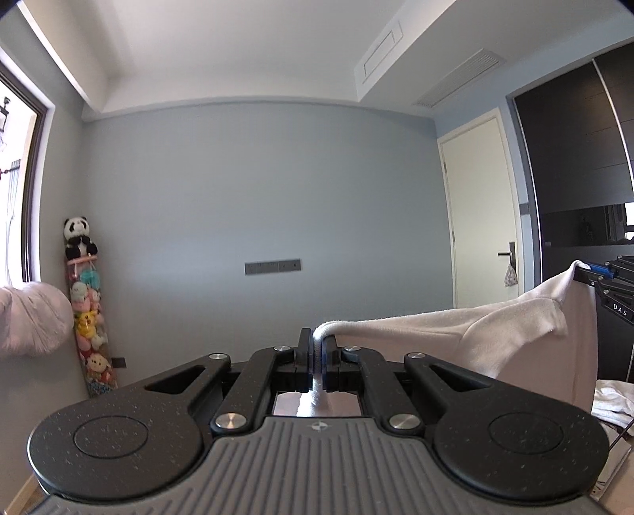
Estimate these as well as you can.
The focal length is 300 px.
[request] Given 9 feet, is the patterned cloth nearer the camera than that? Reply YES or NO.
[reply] There isn't a patterned cloth in this view.
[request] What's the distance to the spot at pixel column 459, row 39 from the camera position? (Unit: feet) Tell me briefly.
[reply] 4.3 feet or so.
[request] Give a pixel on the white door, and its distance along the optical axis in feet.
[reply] column 480, row 210, 7.3 feet
